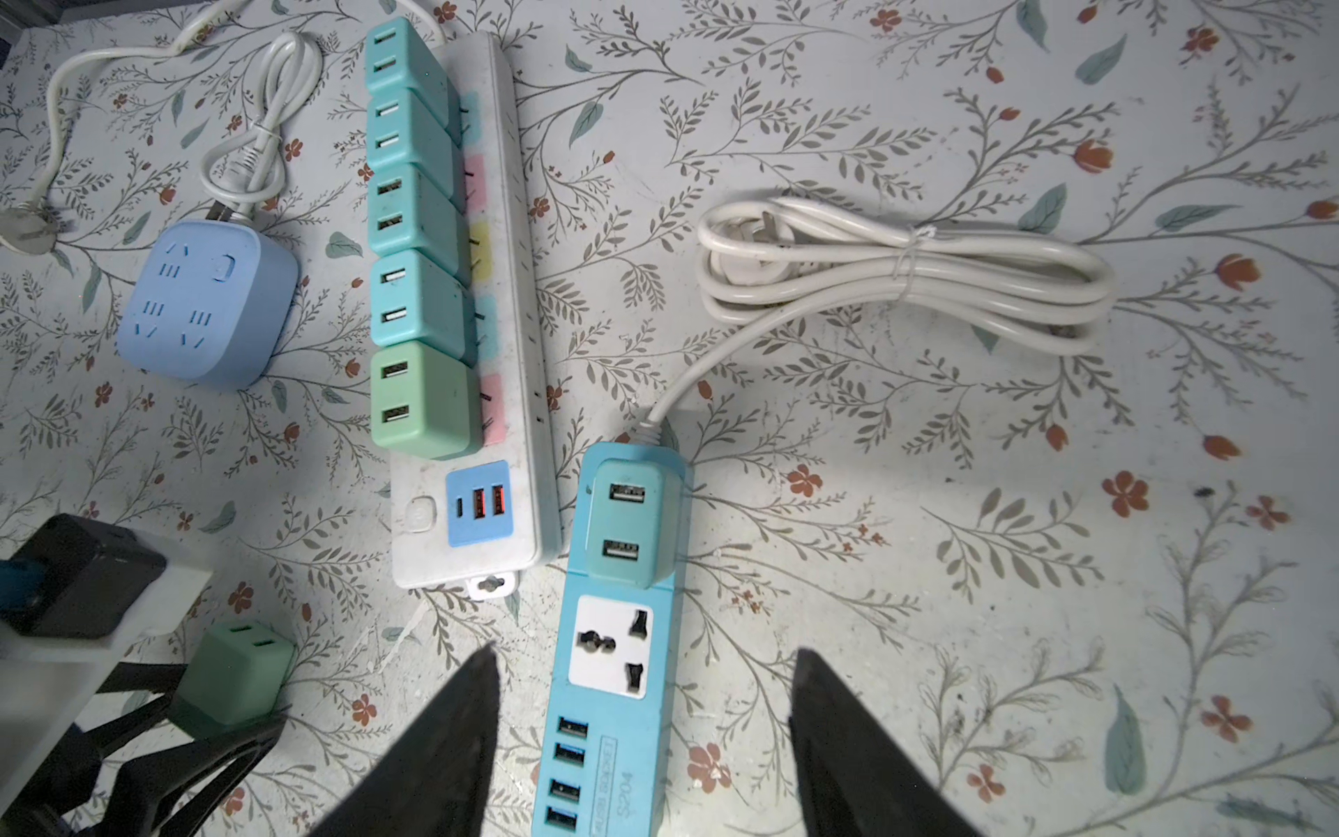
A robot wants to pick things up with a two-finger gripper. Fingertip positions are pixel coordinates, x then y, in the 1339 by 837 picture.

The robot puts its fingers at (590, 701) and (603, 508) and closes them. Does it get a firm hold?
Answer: No

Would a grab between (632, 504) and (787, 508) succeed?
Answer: No

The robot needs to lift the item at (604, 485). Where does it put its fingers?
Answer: [[580, 522], [716, 523]]

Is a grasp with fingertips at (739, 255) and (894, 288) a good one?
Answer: No

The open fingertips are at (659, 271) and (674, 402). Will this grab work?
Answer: No

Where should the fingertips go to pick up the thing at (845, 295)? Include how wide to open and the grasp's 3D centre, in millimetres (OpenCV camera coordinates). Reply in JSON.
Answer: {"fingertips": [[803, 193], [840, 335]], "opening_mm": 75, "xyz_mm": [87, -68, 233]}

